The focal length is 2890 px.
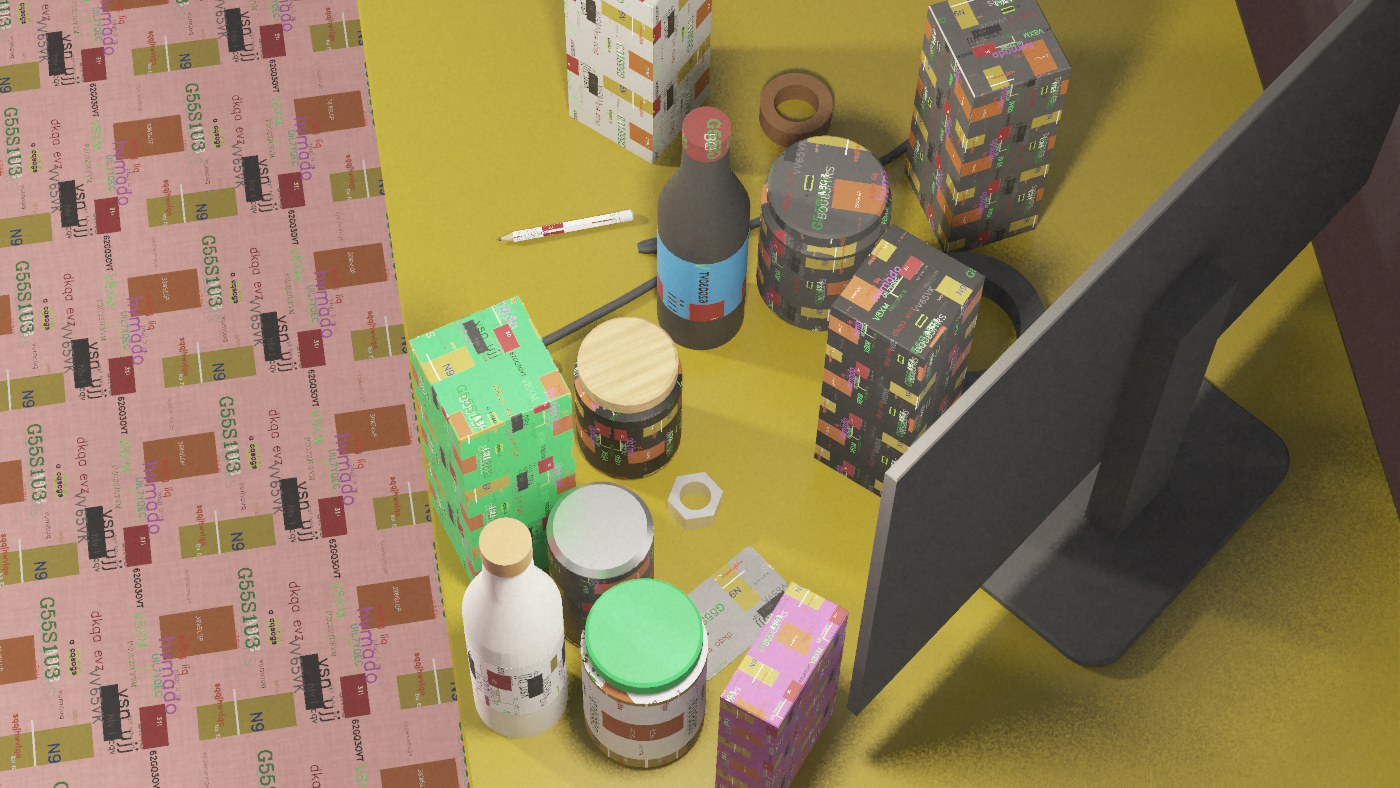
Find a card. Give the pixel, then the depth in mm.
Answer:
[736, 606], 1883 mm

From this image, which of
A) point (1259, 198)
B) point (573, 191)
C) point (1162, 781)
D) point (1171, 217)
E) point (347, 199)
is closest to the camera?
point (1171, 217)

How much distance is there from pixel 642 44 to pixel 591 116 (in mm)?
132

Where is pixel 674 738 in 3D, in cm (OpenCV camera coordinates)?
(-1.6, 21.4, 179.4)

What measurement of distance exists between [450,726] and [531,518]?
1.05 meters

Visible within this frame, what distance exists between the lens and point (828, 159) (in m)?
1.90

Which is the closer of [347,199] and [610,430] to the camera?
[610,430]

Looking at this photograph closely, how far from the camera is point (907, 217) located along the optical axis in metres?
2.02

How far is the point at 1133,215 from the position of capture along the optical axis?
2029 mm

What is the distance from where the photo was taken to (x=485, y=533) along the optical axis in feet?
5.42

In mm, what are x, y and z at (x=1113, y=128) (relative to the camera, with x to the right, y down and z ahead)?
(295, -189, 2062)

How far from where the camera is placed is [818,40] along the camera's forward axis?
6.870 ft

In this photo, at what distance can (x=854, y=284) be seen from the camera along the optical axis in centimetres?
176.0

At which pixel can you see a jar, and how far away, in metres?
(818, 226), 1.875 metres

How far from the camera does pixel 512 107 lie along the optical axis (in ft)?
6.77

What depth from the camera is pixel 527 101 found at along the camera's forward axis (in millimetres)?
2065

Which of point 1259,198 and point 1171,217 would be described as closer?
point 1171,217

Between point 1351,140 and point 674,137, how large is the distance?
488mm

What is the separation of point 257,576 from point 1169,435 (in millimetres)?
1321
